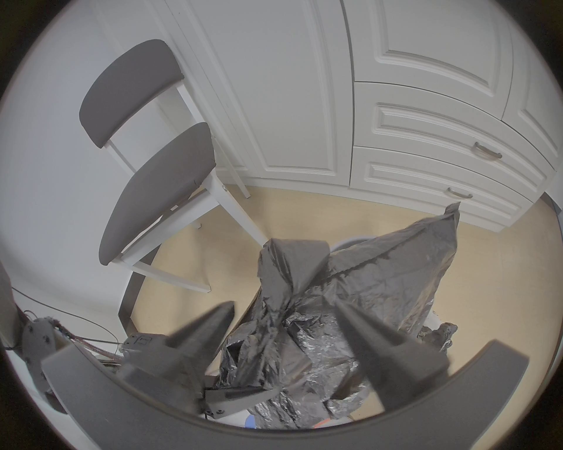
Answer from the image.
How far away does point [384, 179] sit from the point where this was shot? 17.4in or so.
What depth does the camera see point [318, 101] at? The depth is 12.4in.
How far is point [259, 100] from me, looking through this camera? Estimated at 14.2in.
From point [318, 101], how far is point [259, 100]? Around 6.9in.
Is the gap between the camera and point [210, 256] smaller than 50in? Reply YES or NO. YES
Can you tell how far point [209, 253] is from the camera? Somewhere near 26.8in.
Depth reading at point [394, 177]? About 16.4in from the camera.
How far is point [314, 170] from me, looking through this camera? Close to 21.6in.
